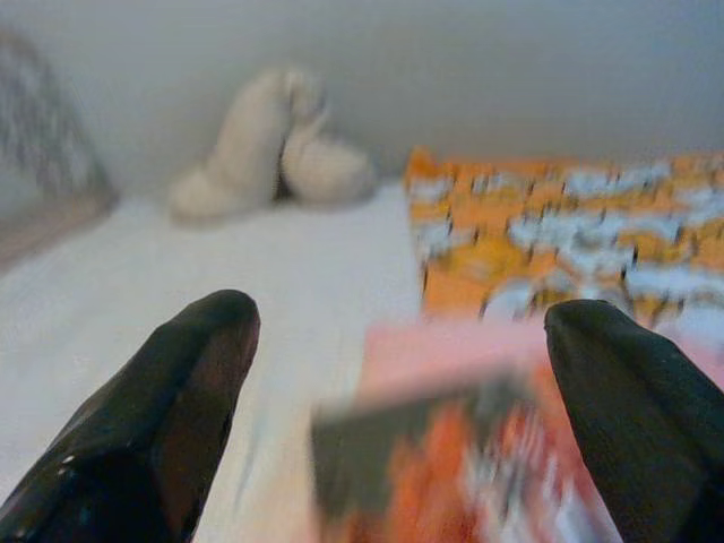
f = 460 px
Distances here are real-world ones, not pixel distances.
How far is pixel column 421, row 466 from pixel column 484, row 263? A straight line from pixel column 421, row 466 to pixel column 484, row 263 would be 20.0 inches long.
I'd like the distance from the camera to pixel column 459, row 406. In camera coordinates, pixel column 459, row 406 has a depth of 8.2 inches.
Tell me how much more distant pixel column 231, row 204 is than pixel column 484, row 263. Subtracting the depth of pixel column 484, row 263 from that of pixel column 231, row 204 gives 13.4 inches.
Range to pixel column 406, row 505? The distance between the lens and pixel column 406, row 505 is 6.7 inches.
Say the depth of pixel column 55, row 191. The estimated depth of pixel column 55, row 191 from the camera is 42.3 inches.
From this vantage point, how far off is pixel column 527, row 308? The camera is separated from pixel column 527, row 308 by 20.8 inches.
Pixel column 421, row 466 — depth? The range from the camera to pixel column 421, row 466 is 7.2 inches.
